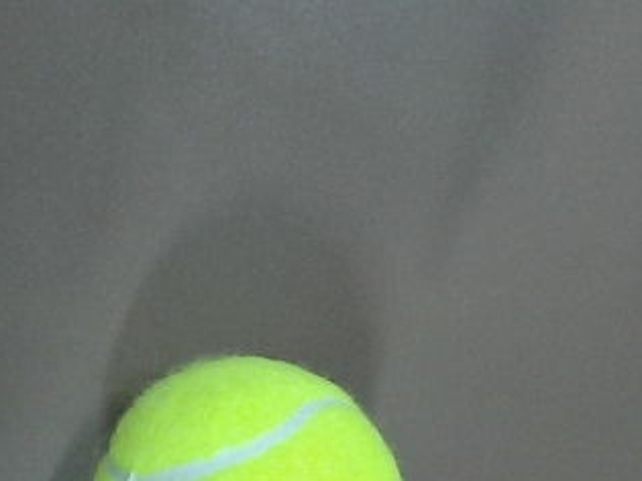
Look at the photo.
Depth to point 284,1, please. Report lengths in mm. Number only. 189
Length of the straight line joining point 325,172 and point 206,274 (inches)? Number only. 1.3
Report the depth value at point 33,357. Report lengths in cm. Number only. 18.2
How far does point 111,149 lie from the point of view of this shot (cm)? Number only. 18.2
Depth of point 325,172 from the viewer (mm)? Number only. 196
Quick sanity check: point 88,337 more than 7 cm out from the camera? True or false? True.
